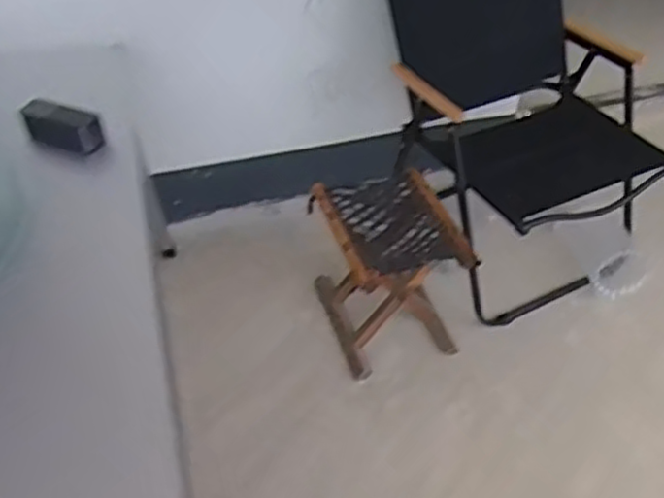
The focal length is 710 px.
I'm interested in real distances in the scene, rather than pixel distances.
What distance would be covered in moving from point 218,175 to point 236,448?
2.390 ft

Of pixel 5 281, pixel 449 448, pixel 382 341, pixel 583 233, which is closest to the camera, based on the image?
pixel 5 281

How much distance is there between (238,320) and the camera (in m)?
1.593

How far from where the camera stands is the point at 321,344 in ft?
5.368

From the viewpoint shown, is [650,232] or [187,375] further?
[650,232]

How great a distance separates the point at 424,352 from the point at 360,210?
35.1 centimetres

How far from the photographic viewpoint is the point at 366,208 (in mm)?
1500

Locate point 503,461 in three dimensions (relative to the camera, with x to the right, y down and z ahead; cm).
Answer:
(35.5, 44.2, 139.6)

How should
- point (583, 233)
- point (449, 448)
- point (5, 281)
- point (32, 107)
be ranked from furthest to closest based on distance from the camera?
point (583, 233) > point (449, 448) > point (32, 107) > point (5, 281)

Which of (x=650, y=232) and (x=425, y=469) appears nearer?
(x=425, y=469)

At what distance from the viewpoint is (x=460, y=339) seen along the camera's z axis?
1588 millimetres

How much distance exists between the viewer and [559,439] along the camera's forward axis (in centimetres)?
142.5

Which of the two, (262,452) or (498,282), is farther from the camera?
(498,282)

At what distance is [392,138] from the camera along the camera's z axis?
1929 mm

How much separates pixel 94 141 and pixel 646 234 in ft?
4.288

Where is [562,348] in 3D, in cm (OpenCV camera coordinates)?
(54.5, 23.6, 159.9)

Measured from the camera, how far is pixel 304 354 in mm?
1613

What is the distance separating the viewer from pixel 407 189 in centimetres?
154.0

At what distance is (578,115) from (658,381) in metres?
0.675

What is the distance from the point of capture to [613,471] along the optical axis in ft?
4.426

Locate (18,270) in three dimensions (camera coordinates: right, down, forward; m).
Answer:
(-0.412, 0.034, 1.012)

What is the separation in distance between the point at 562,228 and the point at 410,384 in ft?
2.002

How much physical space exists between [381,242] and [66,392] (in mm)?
650
